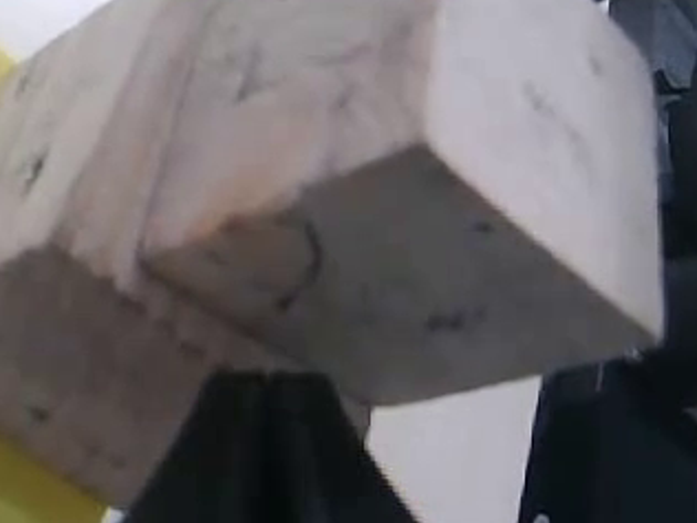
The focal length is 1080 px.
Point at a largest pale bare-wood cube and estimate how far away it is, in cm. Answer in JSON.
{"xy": [409, 186], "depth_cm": 9.4}
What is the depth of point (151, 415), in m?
0.133
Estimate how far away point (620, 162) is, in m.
0.114
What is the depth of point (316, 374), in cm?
12.3
